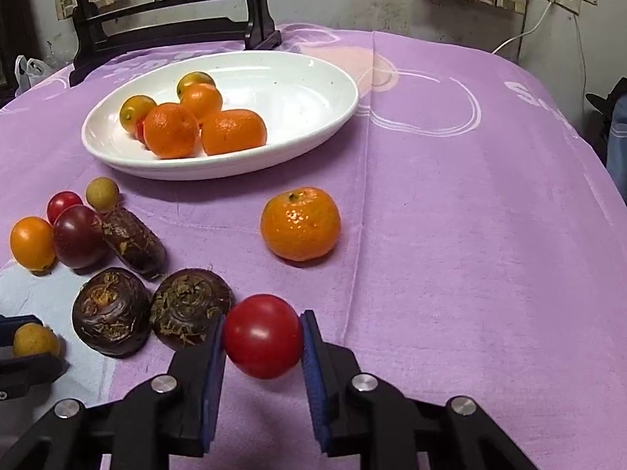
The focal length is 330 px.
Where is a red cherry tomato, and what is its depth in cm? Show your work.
Location: (262, 333)
Edges: (239, 303), (288, 369)
Apparent span = sqrt((288 - 239)^2 + (369 - 303)^2) = 82 px
Physical span: about 2.8 cm
Depth = focal length * physical span / apparent span = 330 * 2.8 / 82 = 11.3 cm
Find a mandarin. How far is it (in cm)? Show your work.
Location: (229, 130)
Edges: (201, 136), (265, 124)
Apparent span = sqrt((265 - 201)^2 + (136 - 124)^2) = 65 px
Physical span: about 4.3 cm
Depth = focal length * physical span / apparent span = 330 * 4.3 / 65 = 21.8 cm
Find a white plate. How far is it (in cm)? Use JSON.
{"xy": [303, 98], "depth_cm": 30.8}
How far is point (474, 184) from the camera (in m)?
0.20
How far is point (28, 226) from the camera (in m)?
0.18
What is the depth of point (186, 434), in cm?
6.4
